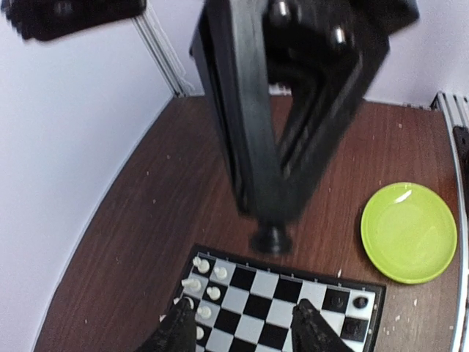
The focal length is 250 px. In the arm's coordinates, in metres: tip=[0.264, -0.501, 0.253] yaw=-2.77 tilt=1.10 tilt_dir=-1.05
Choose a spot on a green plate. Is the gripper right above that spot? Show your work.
Green plate: pixel (409, 234)
Going straight down, the gripper lands at: (297, 332)
Offset right in the picture ≈ 0.176 m
Offset up in the picture ≈ 0.106 m
Picture right, in the arm's axes = (cos(yaw), sin(yaw)) = (cos(-2.77), sin(-2.77)) = (-0.932, -0.363)
Picture up, in the arm's axes = (-sin(yaw), cos(yaw)) = (0.363, -0.932)
Move = offset right × picture right + offset up × picture up = 0.176 × (-0.932, -0.363) + 0.106 × (0.363, -0.932) = (-0.126, -0.163) m
Goal = tip + move = (0.264, -0.501) + (-0.126, -0.163) = (0.138, -0.664) m
Length of the move = √((-0.126)² + (-0.163)²) = 0.206 m
Lined up (within 0.02 m)? 0.206 ≥ 0.02, so no
